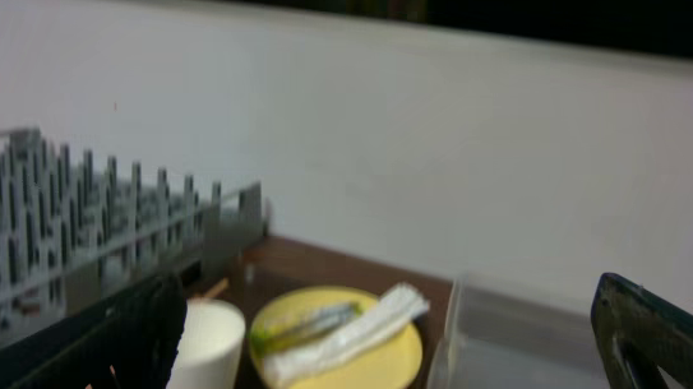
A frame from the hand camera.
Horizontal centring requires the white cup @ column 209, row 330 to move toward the right.
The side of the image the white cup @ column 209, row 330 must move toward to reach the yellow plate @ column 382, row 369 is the right.
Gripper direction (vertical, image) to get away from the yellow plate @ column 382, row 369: up.
